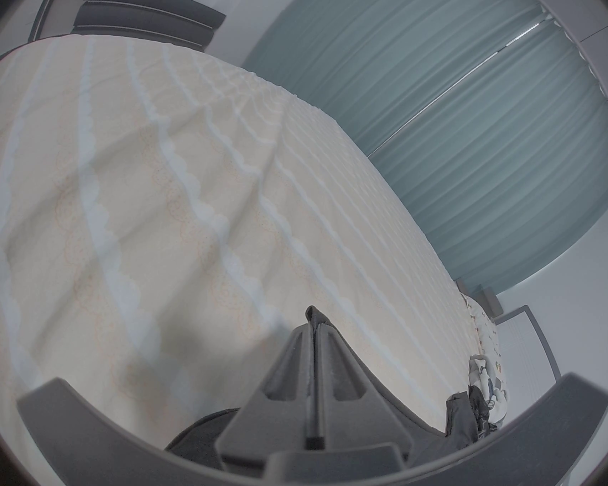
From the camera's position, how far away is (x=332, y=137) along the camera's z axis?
621 millimetres

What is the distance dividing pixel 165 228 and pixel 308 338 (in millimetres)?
117

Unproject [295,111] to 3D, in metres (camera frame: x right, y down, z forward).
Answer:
(-0.031, -0.409, 0.499)

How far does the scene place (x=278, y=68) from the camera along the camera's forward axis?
125.8cm

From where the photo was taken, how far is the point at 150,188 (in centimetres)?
11.5

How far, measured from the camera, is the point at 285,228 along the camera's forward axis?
0.652 ft

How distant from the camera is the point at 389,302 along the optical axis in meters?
0.27

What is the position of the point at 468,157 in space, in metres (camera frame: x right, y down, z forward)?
(1.133, -0.578, 0.909)

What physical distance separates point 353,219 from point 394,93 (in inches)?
51.16

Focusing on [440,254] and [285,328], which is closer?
[285,328]

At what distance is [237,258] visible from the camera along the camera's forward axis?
143mm

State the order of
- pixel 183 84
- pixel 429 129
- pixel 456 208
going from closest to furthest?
pixel 183 84
pixel 429 129
pixel 456 208

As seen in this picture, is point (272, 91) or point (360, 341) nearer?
point (360, 341)

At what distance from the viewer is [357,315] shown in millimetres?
206

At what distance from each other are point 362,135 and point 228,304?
146.7cm

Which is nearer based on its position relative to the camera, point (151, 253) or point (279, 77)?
point (151, 253)

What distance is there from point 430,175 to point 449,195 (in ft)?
0.68

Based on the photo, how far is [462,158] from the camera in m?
0.93

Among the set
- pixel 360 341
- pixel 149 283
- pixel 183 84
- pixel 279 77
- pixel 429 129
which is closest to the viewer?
pixel 149 283

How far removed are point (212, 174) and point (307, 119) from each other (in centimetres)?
53.4

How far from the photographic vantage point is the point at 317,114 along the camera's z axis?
2.394 ft

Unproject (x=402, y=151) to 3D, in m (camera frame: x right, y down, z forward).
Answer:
(0.702, -0.652, 1.128)

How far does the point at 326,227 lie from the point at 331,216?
0.111ft
